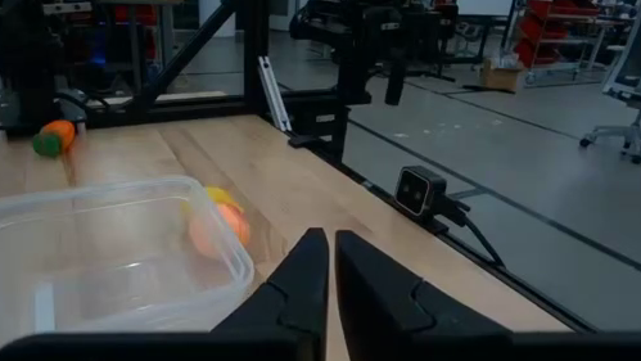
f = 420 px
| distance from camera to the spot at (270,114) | 789 mm |
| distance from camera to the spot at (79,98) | 657 mm |
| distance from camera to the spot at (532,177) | 2630 mm |
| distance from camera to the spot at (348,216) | 482 mm |
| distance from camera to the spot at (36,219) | 318 mm |
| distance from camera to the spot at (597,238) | 2036 mm |
